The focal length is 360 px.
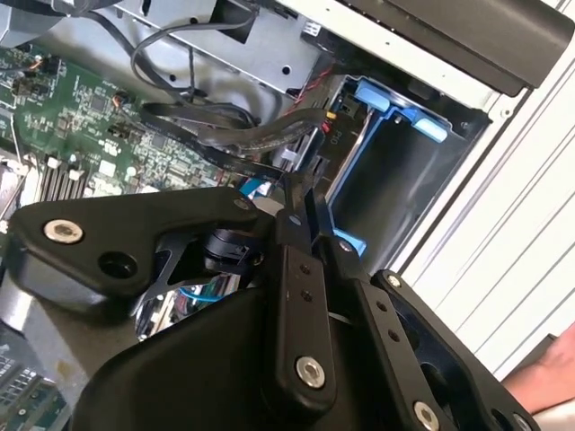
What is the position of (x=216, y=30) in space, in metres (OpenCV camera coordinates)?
(-0.041, -0.109, 0.211)

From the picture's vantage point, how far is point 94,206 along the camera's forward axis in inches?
3.18

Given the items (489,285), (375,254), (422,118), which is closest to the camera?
(422,118)

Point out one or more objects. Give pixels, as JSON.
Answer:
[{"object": "black disk wire", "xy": [265, 135]}]

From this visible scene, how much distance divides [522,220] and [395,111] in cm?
24.4

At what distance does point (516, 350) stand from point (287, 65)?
41.8cm

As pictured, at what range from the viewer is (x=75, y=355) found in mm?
61

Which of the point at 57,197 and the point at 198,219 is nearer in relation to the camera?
the point at 198,219

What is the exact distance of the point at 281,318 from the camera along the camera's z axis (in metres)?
0.074

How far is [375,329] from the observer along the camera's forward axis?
8.3 centimetres

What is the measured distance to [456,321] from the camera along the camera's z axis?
0.396 meters

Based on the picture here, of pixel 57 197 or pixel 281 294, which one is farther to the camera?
pixel 57 197

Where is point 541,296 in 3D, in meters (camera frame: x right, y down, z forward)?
(0.278, 0.090, 0.383)

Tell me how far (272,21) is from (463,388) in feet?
0.664

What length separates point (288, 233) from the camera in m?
0.112

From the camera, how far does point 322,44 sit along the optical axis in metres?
0.173

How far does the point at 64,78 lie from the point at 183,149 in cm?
11.6

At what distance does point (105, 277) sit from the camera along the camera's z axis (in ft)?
0.219
